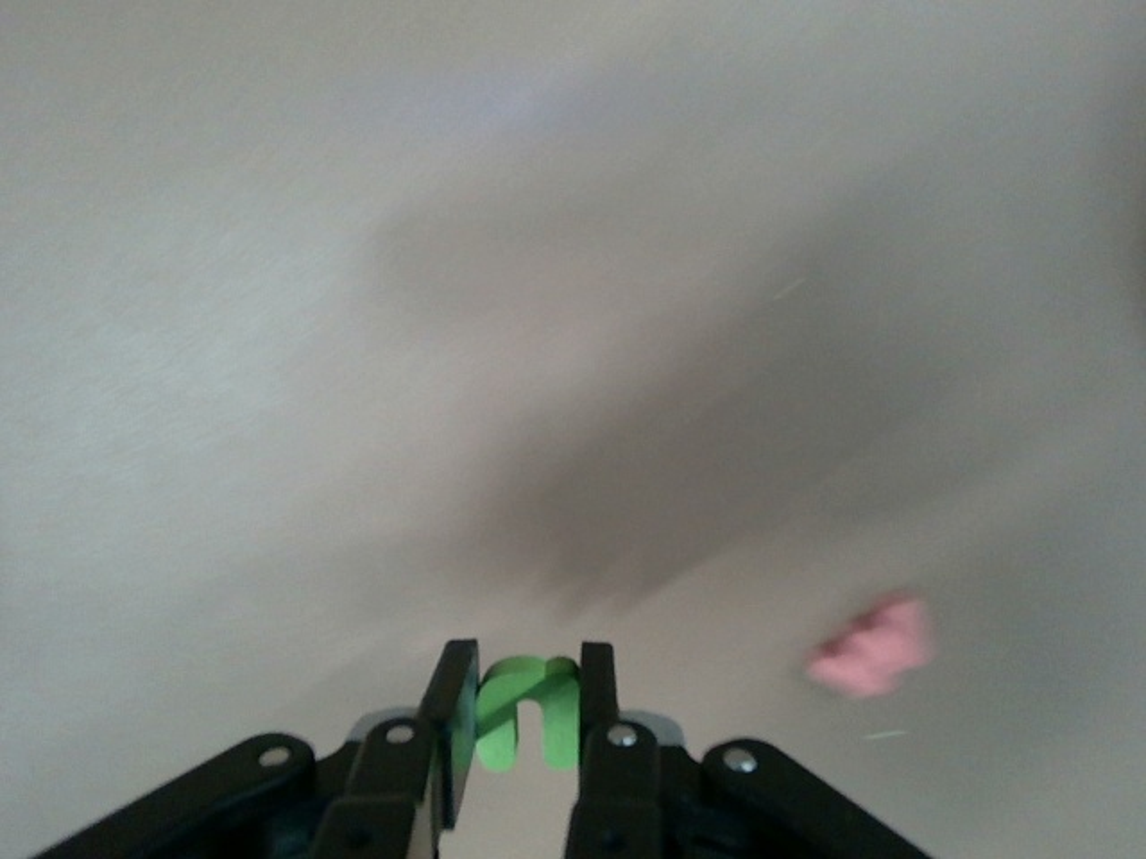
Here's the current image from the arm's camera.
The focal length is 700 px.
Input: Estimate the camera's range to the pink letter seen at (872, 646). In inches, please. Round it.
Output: 9
